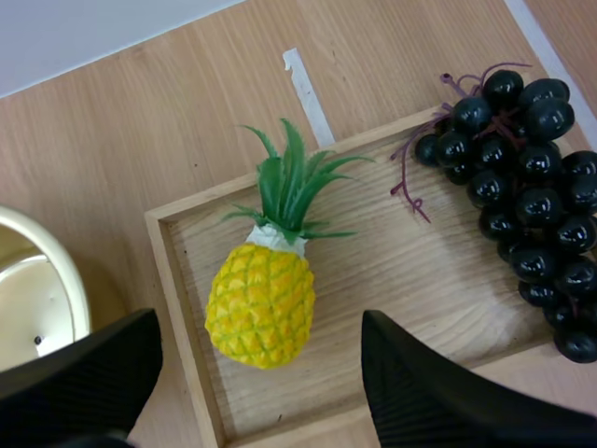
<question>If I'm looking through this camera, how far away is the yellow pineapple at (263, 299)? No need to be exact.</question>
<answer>~17 cm</answer>
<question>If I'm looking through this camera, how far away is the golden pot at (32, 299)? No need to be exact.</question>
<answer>~26 cm</answer>
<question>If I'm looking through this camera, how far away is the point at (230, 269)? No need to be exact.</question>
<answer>~19 cm</answer>
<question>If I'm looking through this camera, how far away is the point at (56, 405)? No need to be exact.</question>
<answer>~7 cm</answer>
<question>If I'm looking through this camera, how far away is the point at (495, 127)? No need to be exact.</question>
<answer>~21 cm</answer>
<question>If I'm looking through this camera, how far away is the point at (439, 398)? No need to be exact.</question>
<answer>~6 cm</answer>
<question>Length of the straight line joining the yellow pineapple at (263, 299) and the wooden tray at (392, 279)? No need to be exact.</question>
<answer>~9 cm</answer>
